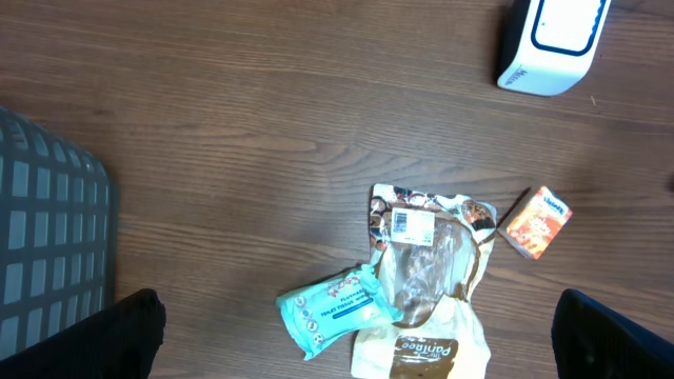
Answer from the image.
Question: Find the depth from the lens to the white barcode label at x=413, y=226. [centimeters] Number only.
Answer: 39.8

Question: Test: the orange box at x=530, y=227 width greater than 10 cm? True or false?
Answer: False

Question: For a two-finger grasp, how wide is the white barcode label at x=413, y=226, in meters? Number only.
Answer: 0.048

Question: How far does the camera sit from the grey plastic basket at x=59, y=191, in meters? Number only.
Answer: 0.285

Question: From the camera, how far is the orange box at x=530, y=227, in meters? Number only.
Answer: 0.402

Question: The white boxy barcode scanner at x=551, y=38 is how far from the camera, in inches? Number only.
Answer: 15.1

